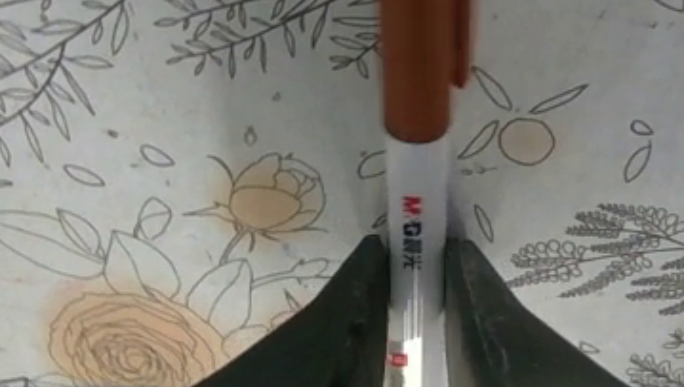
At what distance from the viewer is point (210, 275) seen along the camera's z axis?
0.539ft

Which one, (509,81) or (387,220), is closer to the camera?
(509,81)

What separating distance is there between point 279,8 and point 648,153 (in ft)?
0.211

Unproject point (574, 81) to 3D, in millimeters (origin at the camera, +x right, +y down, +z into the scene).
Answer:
(37, -18, 126)

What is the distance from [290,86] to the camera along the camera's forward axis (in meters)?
0.136

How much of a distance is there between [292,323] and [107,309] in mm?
83

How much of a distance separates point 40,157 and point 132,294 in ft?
0.111

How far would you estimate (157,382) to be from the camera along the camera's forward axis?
18.6cm

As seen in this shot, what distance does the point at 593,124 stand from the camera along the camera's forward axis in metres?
0.130

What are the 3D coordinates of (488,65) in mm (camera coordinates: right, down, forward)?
(23, -20, 128)

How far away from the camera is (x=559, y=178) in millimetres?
137

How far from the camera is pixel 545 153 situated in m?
0.135

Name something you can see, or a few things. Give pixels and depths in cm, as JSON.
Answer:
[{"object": "marker", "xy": [423, 27], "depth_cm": 12.2}]

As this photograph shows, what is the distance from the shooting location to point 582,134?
0.432ft

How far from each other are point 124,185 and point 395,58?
59 mm

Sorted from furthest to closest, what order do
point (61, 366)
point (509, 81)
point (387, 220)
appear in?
point (61, 366) > point (387, 220) > point (509, 81)

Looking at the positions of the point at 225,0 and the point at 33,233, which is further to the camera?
the point at 33,233

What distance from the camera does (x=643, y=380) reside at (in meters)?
0.161
